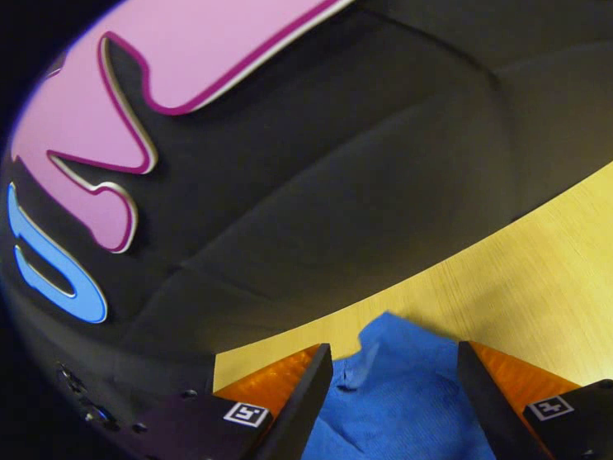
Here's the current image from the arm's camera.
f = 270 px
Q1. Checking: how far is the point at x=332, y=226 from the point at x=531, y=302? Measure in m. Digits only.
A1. 0.219

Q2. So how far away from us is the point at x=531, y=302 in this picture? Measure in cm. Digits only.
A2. 18.0

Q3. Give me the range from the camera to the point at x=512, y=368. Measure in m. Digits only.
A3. 0.074

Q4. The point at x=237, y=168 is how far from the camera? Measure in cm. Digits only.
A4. 19.1

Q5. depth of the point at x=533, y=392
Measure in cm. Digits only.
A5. 5.2

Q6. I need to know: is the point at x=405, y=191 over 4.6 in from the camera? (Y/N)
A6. Y

